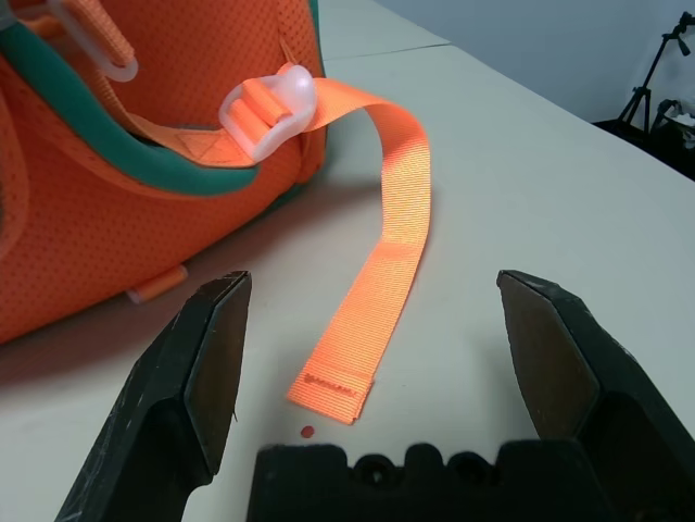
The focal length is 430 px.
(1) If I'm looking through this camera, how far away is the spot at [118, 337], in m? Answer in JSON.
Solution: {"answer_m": 0.170}
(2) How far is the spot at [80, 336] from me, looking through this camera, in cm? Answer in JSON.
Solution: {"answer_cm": 17.1}
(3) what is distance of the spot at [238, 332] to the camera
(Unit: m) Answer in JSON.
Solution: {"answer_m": 0.115}
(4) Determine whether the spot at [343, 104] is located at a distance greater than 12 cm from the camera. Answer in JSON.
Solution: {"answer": true}
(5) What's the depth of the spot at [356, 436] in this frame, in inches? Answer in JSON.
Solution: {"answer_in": 5.4}
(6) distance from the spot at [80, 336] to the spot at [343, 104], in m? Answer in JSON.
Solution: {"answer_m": 0.146}
